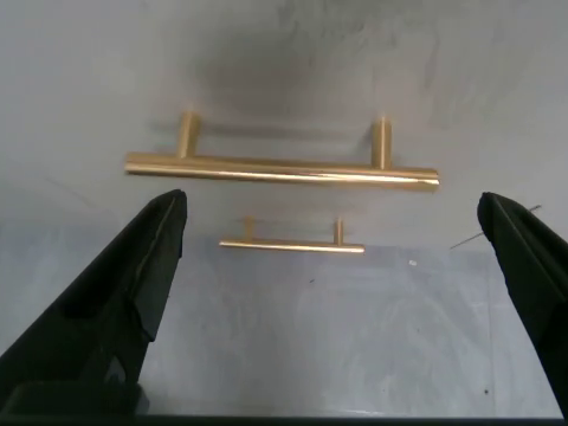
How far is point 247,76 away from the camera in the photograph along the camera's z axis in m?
0.16

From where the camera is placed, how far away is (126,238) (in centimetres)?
10.0

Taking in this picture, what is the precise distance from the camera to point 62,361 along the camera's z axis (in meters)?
0.07

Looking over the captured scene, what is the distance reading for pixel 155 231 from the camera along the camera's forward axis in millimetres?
105

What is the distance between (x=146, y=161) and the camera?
7.73 inches

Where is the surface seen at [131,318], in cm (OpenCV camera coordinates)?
(-3.4, 2.4, 8.9)

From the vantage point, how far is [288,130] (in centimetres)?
20.4

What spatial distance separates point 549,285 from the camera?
85mm

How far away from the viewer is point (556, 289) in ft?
0.27

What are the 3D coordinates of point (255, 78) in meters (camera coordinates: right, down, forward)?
(-0.012, -0.057, 0.166)

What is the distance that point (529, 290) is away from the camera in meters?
0.09
